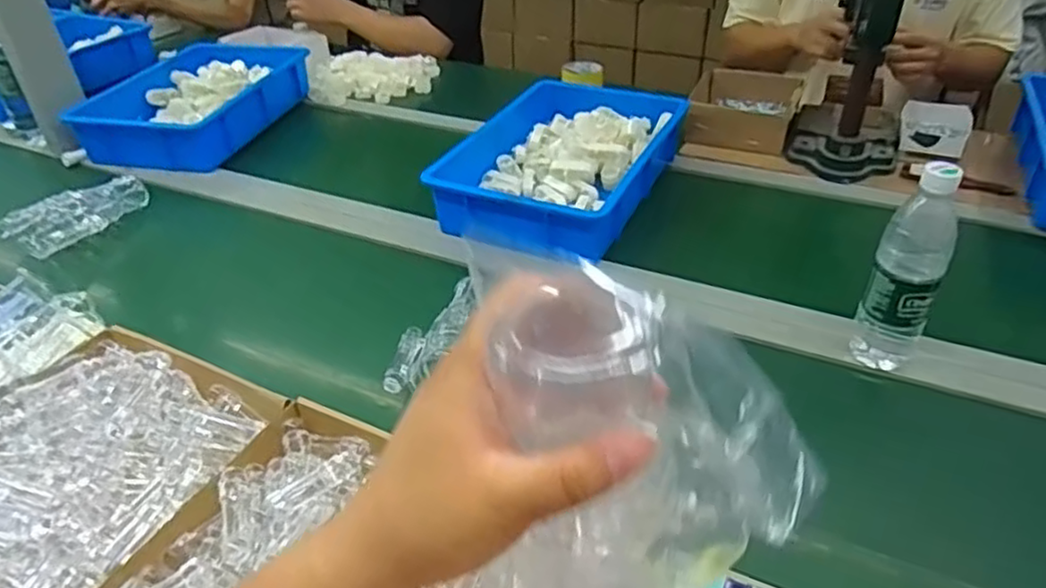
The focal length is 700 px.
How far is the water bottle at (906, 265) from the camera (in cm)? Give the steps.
Opposite edges: (949, 162), (873, 369)
Actual span ≈ 22.2 cm
Span in the image = √((949 − 873)² + (369 − 162)²) = 221 px
Depth = focal length × actual span ÷ span in the image = 700 × 22.2 ÷ 221 = 70.3 cm
